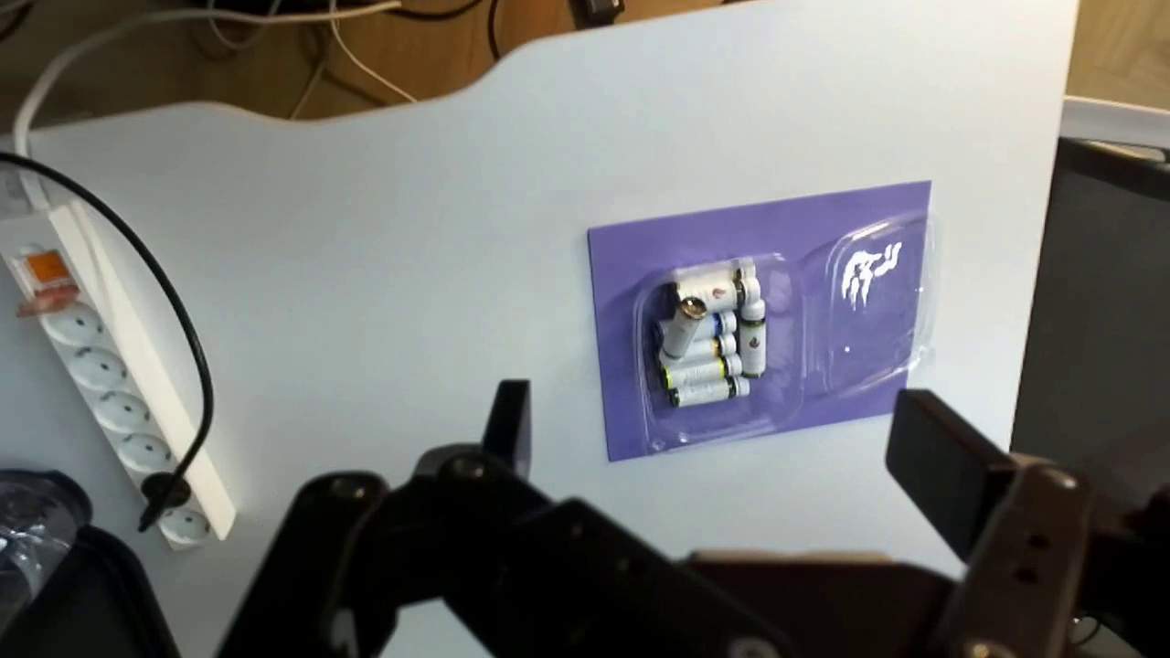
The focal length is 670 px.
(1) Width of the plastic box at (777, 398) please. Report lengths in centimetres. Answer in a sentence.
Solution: The plastic box at (777, 398) has a width of 33.3 cm.
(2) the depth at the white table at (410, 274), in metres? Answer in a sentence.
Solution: The distance from the camera to the white table at (410, 274) is 0.579 m.
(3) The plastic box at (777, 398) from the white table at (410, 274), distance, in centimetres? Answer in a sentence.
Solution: The estimated distance from the white table at (410, 274) to the plastic box at (777, 398) is 38.8 cm.
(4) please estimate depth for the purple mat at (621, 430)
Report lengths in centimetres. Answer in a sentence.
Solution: From the viewpoint of this photo, the purple mat at (621, 430) is 68.3 cm away.
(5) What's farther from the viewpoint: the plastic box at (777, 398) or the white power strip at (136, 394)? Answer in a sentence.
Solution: In this photo, of the plastic box at (777, 398) and the white power strip at (136, 394), the more distant one is the plastic box.
